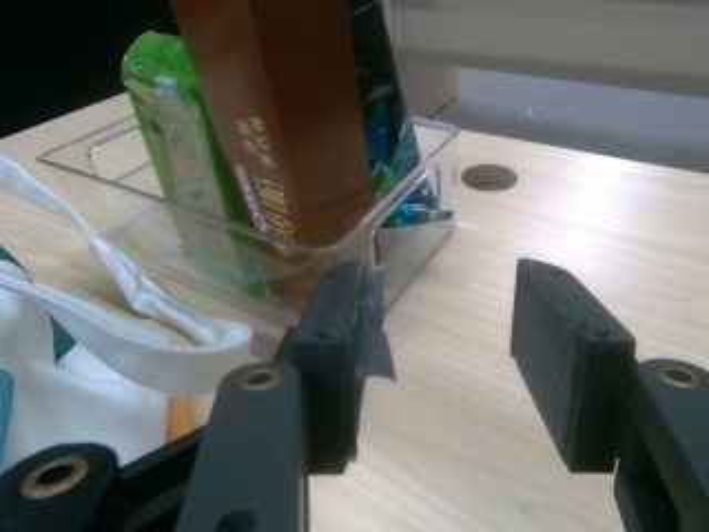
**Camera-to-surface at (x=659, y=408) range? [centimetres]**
5.7 cm

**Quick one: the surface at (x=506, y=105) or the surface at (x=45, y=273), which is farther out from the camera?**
the surface at (x=506, y=105)

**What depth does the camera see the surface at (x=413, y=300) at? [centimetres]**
31.4 cm

